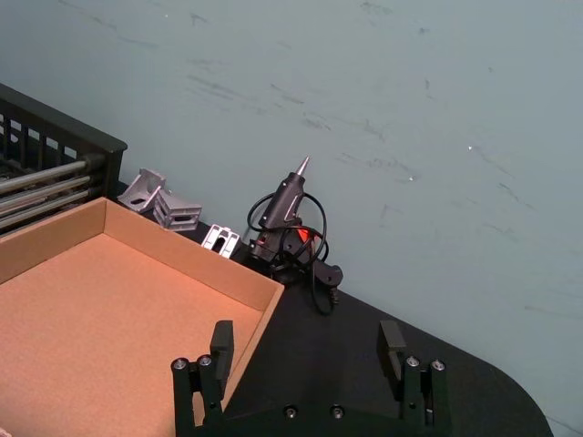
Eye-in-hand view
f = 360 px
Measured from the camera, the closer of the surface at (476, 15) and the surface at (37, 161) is the surface at (476, 15).
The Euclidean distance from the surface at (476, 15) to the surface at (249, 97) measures 23 cm.
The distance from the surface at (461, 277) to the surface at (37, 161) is 48 cm.
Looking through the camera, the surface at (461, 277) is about 40 cm away.
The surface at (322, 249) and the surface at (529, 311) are 24 cm apart.
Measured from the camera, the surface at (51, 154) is 38 cm away.
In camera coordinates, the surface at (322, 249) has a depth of 40 cm.
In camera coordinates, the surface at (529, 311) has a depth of 39 cm.
